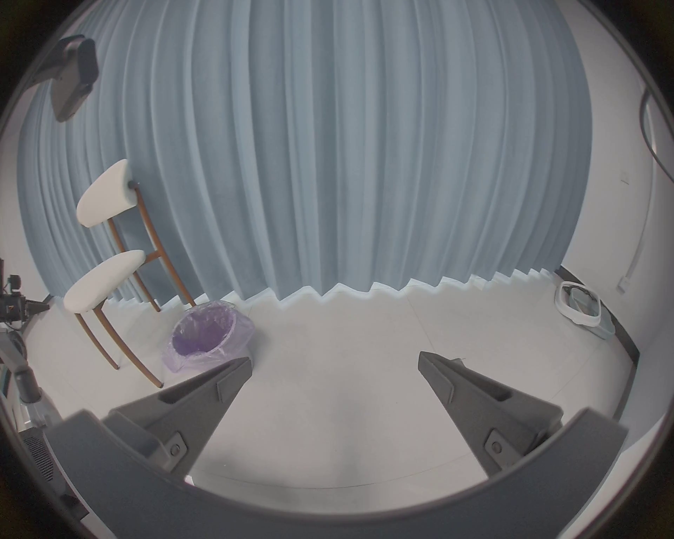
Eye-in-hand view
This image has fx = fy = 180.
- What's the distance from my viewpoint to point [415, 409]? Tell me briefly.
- Around 45.7 cm.
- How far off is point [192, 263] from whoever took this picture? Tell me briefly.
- Close to 71.2 cm.
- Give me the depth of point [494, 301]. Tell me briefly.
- Looks like 79.9 cm.
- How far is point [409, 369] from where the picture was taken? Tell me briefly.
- Close to 58.2 cm.
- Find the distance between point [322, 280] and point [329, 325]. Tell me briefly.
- Close to 21.1 cm.
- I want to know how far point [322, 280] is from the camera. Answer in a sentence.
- I'd say 85.4 cm.
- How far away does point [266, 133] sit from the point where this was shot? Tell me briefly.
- Looks like 50.1 cm.
